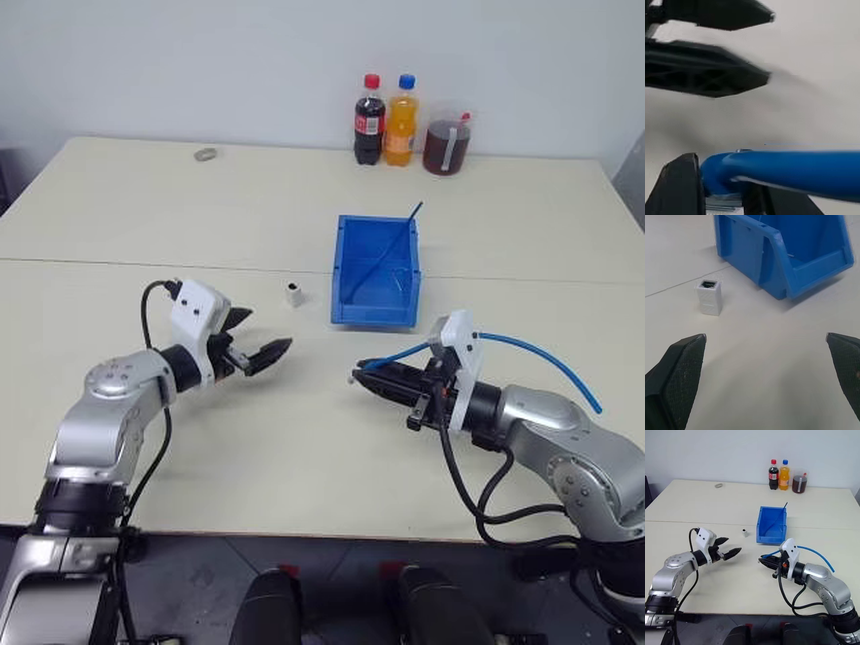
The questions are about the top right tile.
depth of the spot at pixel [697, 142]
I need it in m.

0.265 m

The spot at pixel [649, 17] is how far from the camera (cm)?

24.2 cm

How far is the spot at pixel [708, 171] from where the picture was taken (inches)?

3.4 in

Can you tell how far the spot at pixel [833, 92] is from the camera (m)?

0.292 m

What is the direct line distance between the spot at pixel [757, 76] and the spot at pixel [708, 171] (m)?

0.124 m

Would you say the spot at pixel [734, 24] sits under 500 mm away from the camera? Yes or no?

yes

